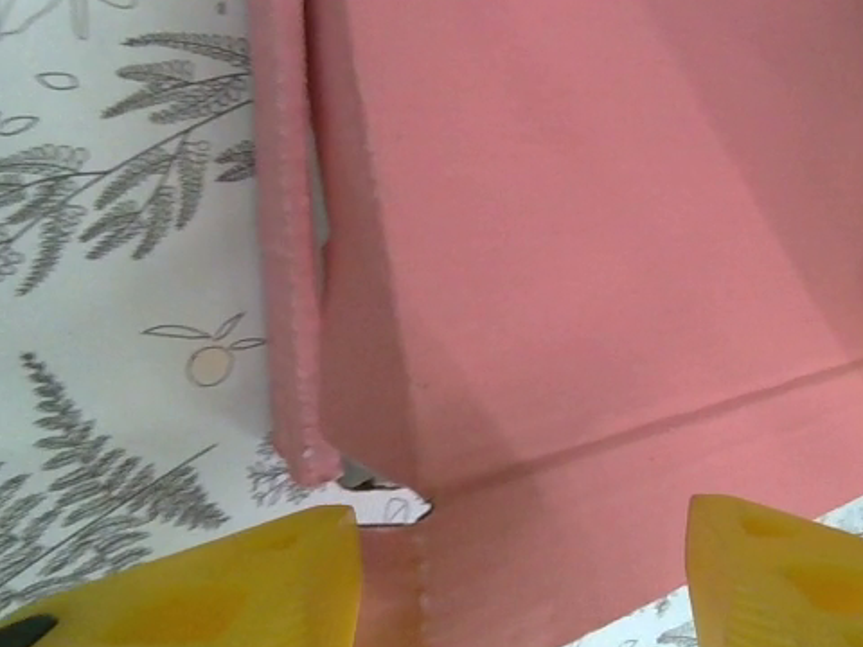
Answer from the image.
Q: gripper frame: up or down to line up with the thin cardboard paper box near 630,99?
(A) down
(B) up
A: (B)
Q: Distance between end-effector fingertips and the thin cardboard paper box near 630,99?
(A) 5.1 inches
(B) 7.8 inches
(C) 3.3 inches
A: (C)
